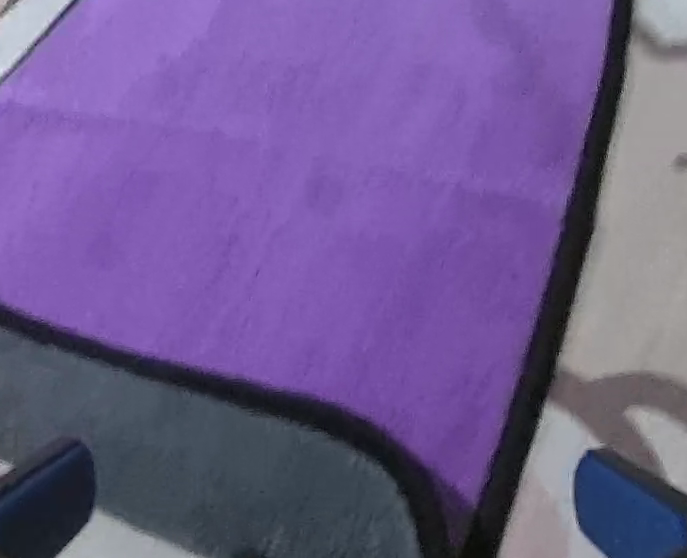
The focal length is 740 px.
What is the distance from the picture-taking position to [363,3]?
1.085 feet

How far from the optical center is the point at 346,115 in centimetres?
28.9

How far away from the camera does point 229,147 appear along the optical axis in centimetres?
29.0

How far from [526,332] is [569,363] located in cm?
1.6

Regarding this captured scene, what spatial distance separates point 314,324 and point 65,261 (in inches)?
4.11

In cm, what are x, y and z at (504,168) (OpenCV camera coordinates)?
(5.8, -3.9, 26.0)

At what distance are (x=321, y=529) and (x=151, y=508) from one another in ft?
0.171

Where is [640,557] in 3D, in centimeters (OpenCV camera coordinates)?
(4.7, 4.4, 10.5)

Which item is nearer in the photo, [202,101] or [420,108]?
[420,108]

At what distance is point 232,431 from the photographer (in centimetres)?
20.4

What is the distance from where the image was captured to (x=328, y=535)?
182 mm

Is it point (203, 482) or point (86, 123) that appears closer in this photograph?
point (203, 482)

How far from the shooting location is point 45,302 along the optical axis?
0.853 ft

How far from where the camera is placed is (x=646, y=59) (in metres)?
0.285

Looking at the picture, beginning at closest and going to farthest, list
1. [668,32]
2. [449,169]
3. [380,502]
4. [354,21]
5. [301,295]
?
1. [380,502]
2. [301,295]
3. [449,169]
4. [668,32]
5. [354,21]

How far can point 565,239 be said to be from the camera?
238mm

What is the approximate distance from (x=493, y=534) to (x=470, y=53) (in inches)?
7.74

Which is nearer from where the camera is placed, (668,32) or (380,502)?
(380,502)

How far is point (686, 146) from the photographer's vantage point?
0.255m

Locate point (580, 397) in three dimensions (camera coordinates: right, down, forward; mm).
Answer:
(70, 35, 209)

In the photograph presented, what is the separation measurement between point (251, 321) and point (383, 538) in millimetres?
91

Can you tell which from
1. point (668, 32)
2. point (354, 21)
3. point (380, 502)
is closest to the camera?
point (380, 502)

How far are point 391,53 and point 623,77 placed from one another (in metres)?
0.098
